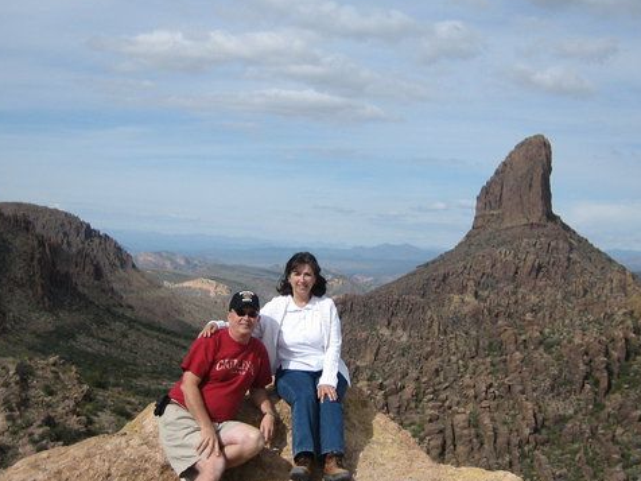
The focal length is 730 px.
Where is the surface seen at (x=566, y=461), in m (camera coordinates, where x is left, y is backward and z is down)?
(-19.69, -56.86, 17.71)

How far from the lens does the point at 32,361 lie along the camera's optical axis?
39708mm

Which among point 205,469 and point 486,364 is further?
point 486,364

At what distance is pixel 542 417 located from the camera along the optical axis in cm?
6434

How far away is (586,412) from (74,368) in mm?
44474

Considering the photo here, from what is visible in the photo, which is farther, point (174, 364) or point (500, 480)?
point (174, 364)

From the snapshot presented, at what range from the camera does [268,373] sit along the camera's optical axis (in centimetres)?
889

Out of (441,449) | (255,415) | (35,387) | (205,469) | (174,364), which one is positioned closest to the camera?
(205,469)

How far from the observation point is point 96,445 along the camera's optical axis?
9.00m

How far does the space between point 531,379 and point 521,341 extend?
7656 mm

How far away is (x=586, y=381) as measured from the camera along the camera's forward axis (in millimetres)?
66070

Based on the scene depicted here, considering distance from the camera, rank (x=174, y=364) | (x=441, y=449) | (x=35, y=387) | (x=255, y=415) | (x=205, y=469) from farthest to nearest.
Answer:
(x=174, y=364), (x=441, y=449), (x=35, y=387), (x=255, y=415), (x=205, y=469)

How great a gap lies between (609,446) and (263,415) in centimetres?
5344

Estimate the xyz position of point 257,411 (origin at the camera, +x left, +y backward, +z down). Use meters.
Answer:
(0.80, -9.31, 2.19)

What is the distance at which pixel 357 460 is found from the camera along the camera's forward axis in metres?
8.94

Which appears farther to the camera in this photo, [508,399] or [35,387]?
[508,399]

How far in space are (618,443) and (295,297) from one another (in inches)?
2121

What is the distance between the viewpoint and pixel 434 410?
68.4m

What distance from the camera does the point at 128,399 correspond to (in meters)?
42.1

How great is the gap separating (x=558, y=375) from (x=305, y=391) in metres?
65.7

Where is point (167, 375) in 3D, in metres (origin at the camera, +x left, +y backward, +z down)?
(13.95, -67.33, 12.38)

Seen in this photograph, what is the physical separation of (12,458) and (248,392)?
2414 cm

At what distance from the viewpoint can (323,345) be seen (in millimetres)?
9386
